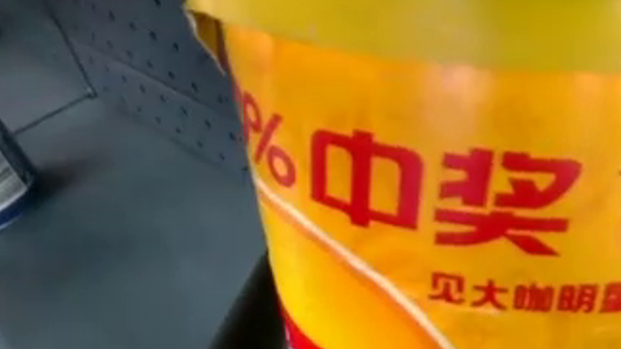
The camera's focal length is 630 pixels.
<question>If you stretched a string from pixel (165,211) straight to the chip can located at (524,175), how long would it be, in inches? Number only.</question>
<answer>13.3</answer>
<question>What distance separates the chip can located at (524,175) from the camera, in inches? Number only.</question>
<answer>1.9</answer>
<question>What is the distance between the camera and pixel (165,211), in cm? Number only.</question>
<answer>37.1</answer>
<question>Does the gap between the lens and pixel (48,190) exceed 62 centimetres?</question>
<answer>No.</answer>
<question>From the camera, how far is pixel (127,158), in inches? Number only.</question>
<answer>16.6</answer>
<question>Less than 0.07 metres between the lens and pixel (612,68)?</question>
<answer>Yes.</answer>
